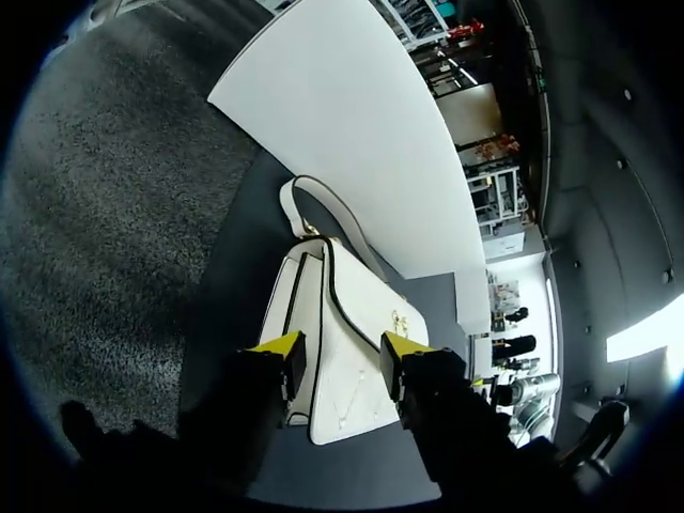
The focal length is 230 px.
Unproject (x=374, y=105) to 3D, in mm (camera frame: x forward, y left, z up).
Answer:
(132, -23, 104)

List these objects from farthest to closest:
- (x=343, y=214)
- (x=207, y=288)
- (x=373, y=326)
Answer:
1. (x=343, y=214)
2. (x=373, y=326)
3. (x=207, y=288)

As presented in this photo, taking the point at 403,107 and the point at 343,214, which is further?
the point at 343,214

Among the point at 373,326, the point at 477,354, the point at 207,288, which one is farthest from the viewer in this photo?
the point at 477,354

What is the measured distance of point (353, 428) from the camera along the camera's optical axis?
0.365ft

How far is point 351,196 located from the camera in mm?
224

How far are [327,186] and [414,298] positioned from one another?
0.302 m

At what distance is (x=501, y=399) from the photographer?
0.476m

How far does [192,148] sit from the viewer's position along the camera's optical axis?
0.425 feet

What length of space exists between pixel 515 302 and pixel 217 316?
19.897ft

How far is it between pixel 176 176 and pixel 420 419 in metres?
0.188

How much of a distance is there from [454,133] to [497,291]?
3.904 m

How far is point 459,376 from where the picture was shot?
0.070 metres

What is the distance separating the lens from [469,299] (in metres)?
0.819

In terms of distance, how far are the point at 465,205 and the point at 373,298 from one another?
0.140 m

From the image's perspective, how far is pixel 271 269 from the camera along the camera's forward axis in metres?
0.176

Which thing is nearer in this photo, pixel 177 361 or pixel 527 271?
pixel 177 361

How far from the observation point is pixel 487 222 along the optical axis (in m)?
3.651

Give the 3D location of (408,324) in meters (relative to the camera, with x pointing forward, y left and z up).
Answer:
(0.209, -0.066, -0.069)

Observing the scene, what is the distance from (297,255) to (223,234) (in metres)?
0.056

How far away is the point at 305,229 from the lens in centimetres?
19.7

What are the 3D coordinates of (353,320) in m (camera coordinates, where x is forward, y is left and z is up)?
(0.134, -0.007, -0.040)
